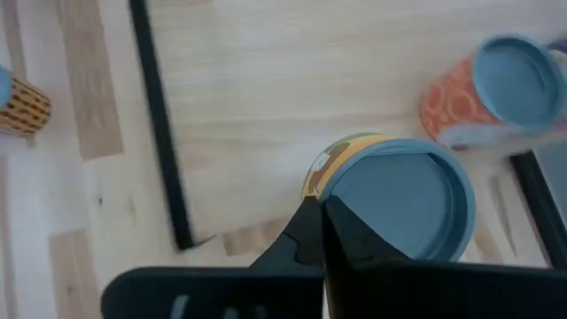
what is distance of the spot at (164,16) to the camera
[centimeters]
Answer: 20.5 cm.
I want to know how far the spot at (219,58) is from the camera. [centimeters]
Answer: 20.4 cm.
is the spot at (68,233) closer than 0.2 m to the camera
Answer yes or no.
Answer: No.
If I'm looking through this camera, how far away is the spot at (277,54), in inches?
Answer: 8.3 in.
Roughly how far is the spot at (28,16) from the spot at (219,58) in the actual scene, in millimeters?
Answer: 321 mm.
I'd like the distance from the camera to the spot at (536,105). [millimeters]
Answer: 166 mm.
